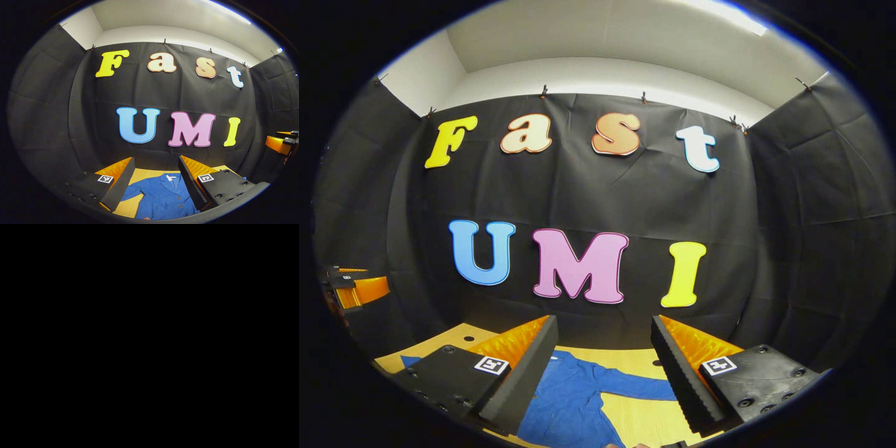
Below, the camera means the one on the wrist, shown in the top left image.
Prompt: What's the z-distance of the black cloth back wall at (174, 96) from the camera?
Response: The camera is 704 mm from the black cloth back wall at (174, 96).

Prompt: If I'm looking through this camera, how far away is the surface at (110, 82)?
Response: 752 mm.

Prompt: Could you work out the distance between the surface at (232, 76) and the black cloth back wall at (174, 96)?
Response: ~589 mm

